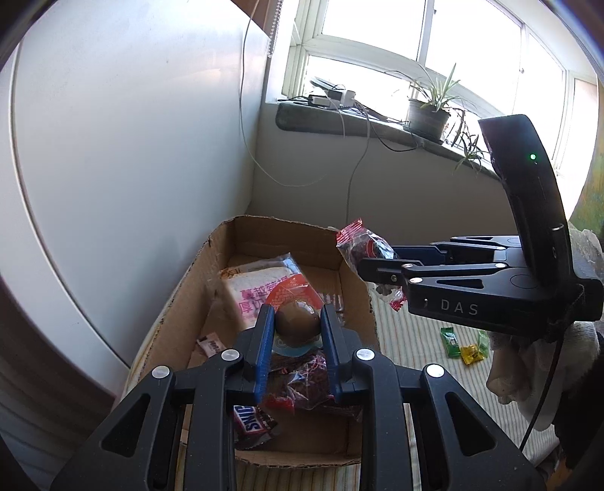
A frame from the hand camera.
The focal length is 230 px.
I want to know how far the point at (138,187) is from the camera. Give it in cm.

It's about 18.1cm away.

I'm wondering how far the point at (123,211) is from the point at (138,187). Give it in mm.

approx 30mm

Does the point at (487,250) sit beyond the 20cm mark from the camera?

no

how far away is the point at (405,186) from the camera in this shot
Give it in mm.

Its depth is about 637mm.

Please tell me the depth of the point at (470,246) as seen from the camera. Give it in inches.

Close to 5.6in.

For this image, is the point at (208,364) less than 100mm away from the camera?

yes

